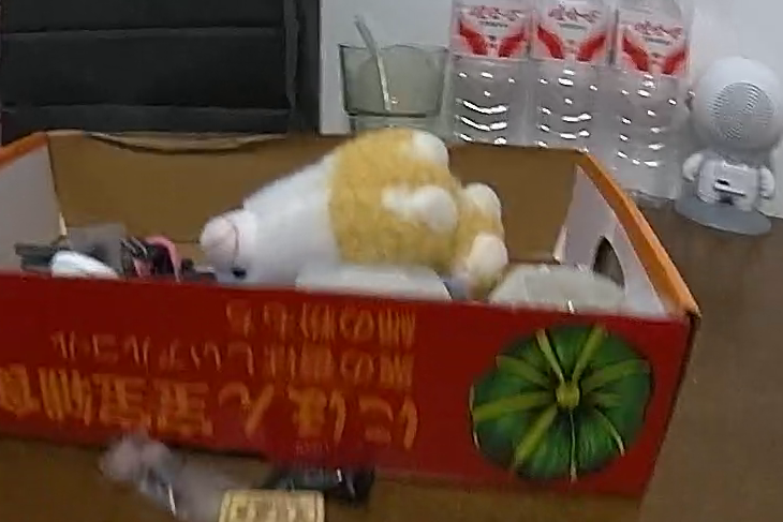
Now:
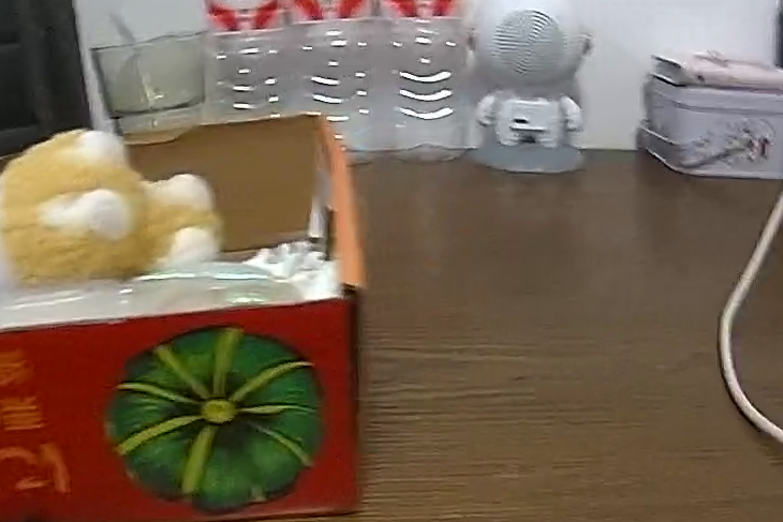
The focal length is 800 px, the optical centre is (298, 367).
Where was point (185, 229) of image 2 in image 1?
[482, 234]
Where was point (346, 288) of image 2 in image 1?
[687, 312]
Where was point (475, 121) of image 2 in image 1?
[680, 176]
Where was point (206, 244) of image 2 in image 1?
[500, 251]
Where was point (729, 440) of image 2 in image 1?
out of view
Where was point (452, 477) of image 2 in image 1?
[707, 482]
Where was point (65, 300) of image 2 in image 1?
[388, 279]
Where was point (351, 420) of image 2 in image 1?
[665, 419]
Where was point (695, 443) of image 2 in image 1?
out of view
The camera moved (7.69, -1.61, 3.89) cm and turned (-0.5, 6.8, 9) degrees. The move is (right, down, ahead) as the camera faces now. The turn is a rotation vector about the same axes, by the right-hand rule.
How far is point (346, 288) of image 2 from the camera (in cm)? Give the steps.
Match in image 1: (687, 312)
Lens distortion: too large to triangulate
Depth by eye ≈ 20.1 cm
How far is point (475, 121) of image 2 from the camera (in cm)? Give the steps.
Match in image 1: (680, 176)
Lens distortion: too large to triangulate
Depth by eye ≈ 56.9 cm
